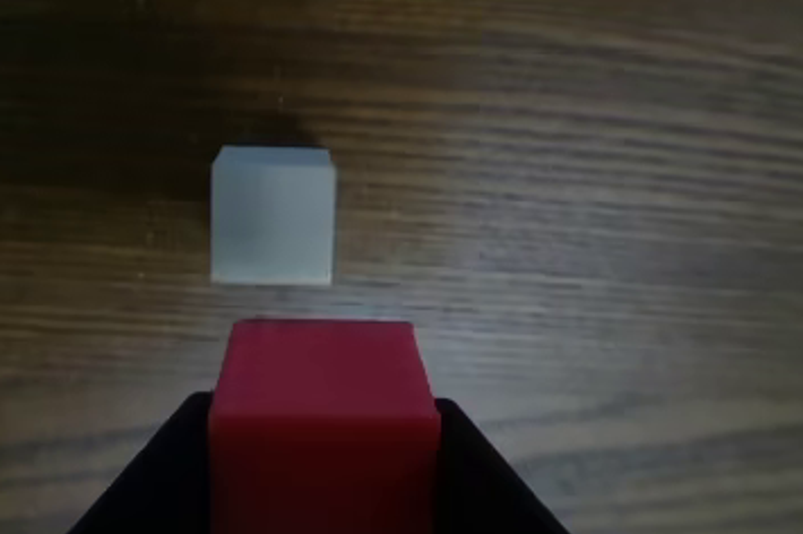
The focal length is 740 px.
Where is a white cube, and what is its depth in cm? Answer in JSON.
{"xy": [274, 182], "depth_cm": 15.0}
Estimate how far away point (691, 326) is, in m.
0.191
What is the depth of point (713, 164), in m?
0.184
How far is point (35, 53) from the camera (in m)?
0.172
